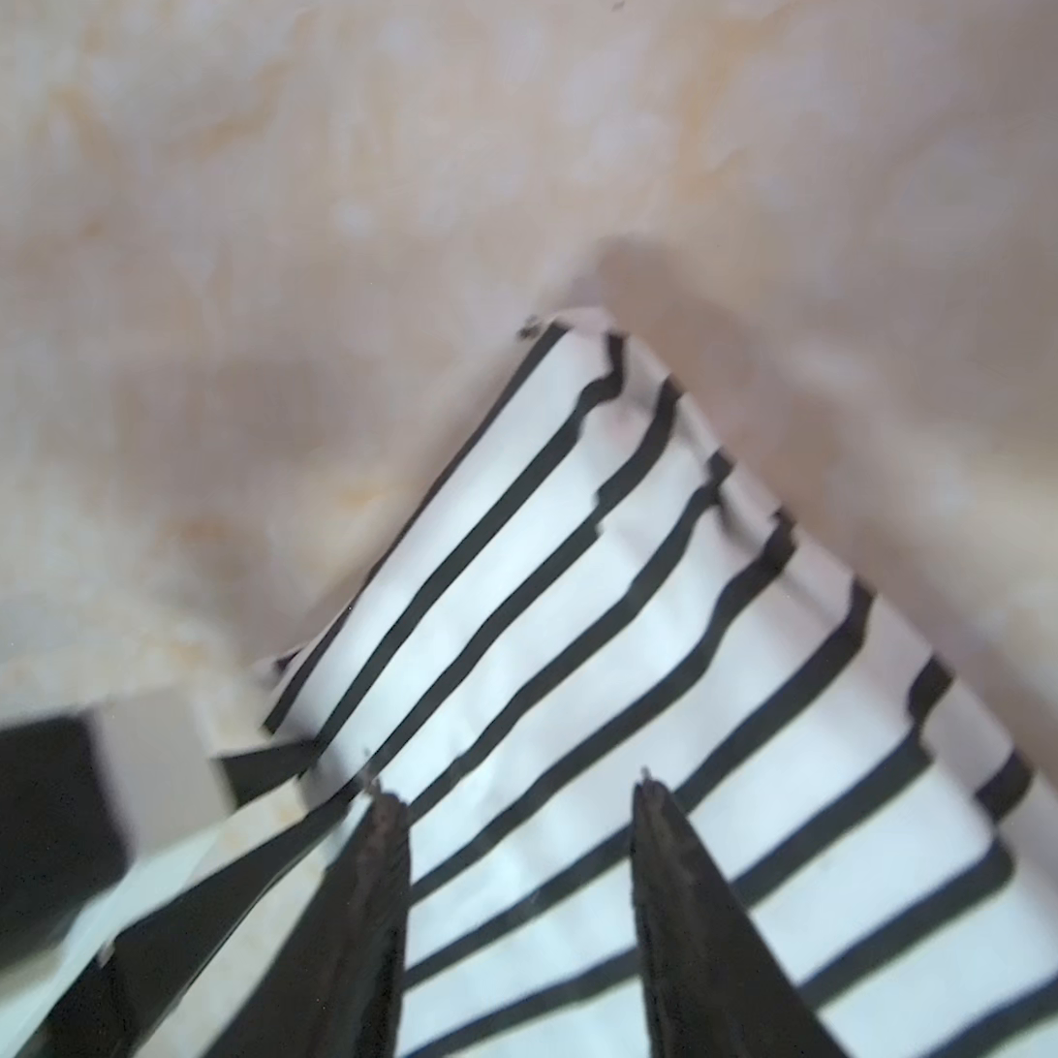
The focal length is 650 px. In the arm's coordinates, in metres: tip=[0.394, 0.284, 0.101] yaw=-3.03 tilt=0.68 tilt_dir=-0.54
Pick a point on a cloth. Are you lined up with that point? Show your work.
Cloth: at (670, 660)
Where the gripper would land if it went straight down: (670, 661)
Offset right in the picture ≈ 0.000 m
Offset up in the picture ≈ 0.000 m
Picture right, in the arm's axes = (cos(yaw), sin(yaw)) = (cos(-3.03), sin(-3.03)) = (-0.994, -0.111)
Picture up, in the arm's axes = (-sin(yaw), cos(yaw)) = (0.111, -0.994)
Move = offset right * picture right + offset up * picture up = 0.000 * (-0.994, -0.111) + 0.000 * (0.111, -0.994) = (0.000, 0.000) m
Goal = tip + move = (0.394, 0.284) + (0.000, 0.000) = (0.394, 0.284) m
Length of the move = sqrt(0.000^2 + 0.000^2) = 0.000 m
Lined up (within 0.02 m)? 0.000 < 0.02, so yes
